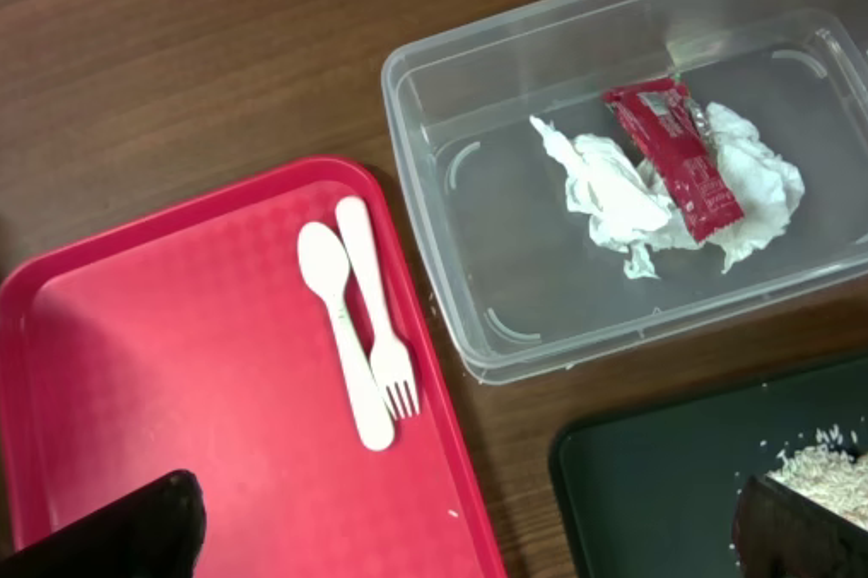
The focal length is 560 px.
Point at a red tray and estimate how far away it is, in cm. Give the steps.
Position in the image: (151, 383)
Endpoints: (10, 510), (440, 372)
Size in the image = sqrt((440 - 10)^2 + (510 - 372)^2) = 452 px
Real size: about 30.1 cm
Distance = focal length * real size / size in the image = 560 * 30.1 / 452 = 37.3 cm
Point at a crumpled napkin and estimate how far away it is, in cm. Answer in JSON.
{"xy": [610, 187], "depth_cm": 34.3}
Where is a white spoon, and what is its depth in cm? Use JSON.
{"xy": [339, 315], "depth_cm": 36.9}
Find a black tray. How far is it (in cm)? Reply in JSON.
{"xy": [662, 488], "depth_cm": 34.1}
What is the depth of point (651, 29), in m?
0.358
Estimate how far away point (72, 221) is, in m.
0.420
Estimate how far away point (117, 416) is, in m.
0.384
